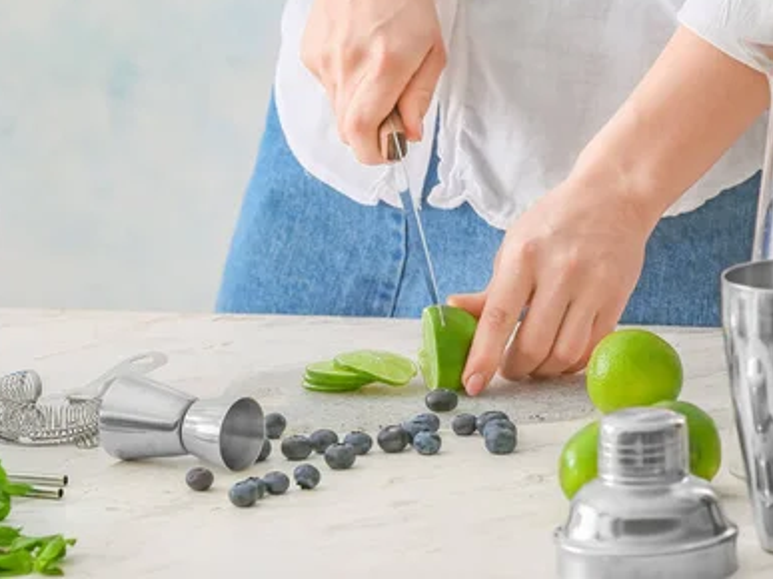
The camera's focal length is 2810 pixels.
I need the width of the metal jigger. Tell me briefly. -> Something like 0.1 feet.
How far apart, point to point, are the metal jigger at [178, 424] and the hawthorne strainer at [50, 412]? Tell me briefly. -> Best guess: 0.4 feet.
